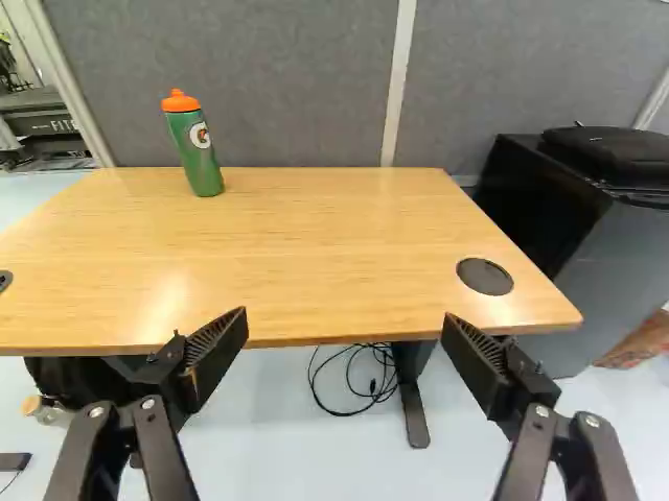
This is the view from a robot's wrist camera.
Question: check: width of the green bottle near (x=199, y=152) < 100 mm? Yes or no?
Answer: yes

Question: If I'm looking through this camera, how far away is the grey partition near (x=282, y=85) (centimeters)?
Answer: 66.9 cm, roughly.

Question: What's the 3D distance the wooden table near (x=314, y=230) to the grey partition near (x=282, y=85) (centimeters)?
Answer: That's roughly 44.6 cm.

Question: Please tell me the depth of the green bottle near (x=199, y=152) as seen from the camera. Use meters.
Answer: About 0.555 m from the camera.

